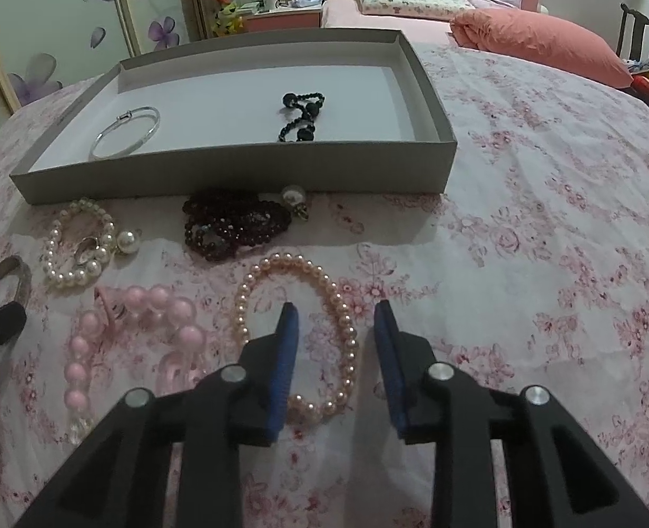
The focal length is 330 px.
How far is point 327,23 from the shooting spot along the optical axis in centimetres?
125.2

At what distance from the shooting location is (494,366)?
114 millimetres

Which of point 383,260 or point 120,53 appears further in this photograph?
point 120,53

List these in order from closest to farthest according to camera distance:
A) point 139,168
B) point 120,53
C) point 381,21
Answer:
point 139,168, point 120,53, point 381,21

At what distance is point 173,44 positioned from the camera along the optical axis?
1.44 metres

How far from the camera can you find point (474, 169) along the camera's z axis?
17.9 centimetres

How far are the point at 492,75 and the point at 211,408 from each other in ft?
1.19

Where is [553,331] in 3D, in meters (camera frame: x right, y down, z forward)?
(0.103, 0.033, 0.118)

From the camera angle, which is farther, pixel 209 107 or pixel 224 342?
pixel 209 107

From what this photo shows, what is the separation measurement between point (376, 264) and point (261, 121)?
0.14 meters

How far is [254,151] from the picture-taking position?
14.6 cm

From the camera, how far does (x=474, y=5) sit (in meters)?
1.28

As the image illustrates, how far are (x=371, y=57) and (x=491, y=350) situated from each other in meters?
0.28

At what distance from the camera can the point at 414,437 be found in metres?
0.07

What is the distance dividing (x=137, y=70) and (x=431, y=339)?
1.293ft

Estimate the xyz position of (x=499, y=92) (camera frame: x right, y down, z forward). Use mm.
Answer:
(164, -158, 240)

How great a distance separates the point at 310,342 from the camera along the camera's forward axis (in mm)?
127

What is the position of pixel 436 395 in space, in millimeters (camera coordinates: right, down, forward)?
(27, 33, 71)

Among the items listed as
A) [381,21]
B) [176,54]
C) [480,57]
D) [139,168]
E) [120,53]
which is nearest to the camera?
[139,168]

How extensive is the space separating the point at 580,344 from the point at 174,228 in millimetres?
215

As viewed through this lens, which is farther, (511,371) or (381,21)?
(381,21)

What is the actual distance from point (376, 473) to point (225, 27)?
223.7 centimetres

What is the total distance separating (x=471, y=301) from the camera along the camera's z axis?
131 millimetres
